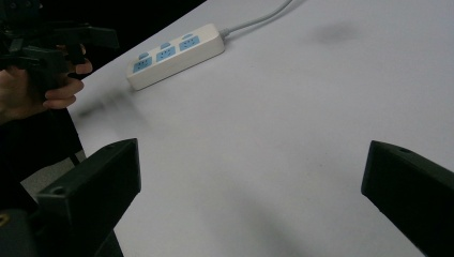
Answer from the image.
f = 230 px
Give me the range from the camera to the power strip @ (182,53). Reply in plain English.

0.355 metres from the camera.

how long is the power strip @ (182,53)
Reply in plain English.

Somewhere around 0.158 metres.

